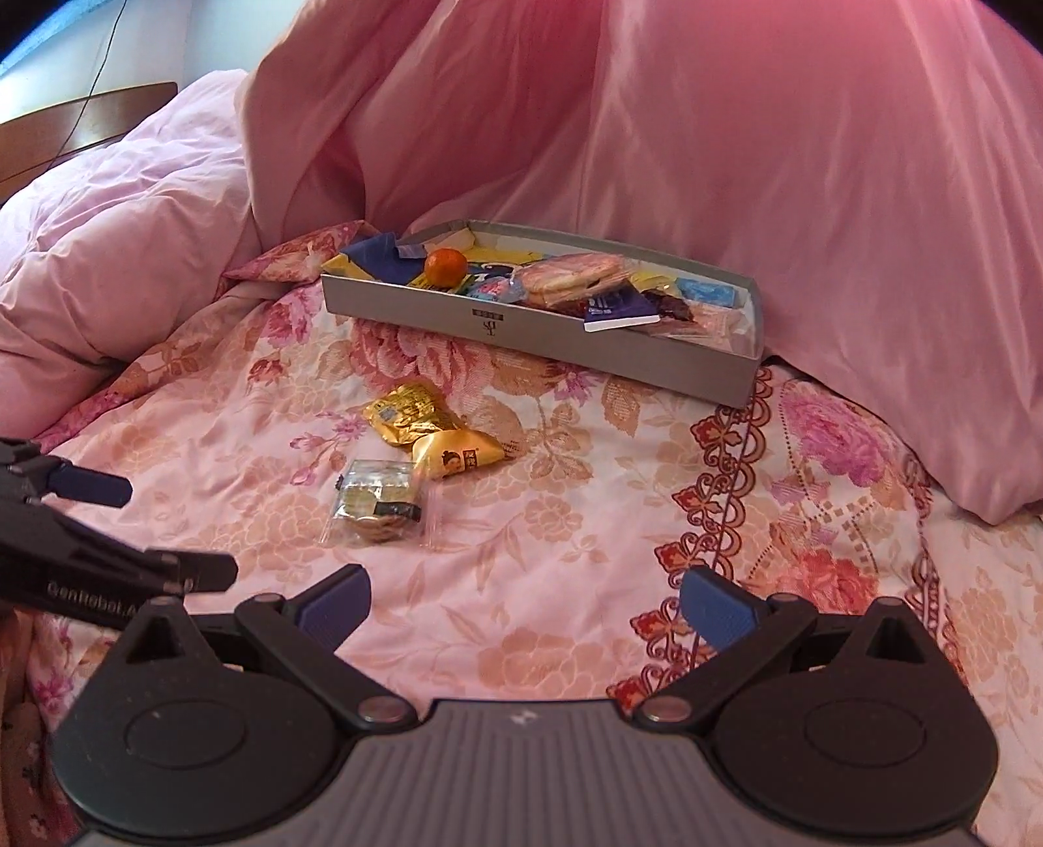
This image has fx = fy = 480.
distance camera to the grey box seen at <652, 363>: 29.5cm.
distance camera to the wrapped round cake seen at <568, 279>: 29.9cm.
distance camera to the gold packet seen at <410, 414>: 35.0cm.
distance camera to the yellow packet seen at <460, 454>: 32.0cm.
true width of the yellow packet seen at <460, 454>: 3.0cm.
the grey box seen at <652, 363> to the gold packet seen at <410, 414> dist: 17.7cm.
